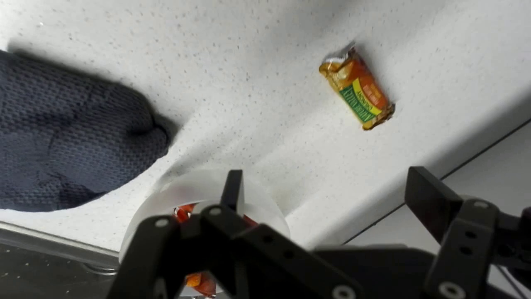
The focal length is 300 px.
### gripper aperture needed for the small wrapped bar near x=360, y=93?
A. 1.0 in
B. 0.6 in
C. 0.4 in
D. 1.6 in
D

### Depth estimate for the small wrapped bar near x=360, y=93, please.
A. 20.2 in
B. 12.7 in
B

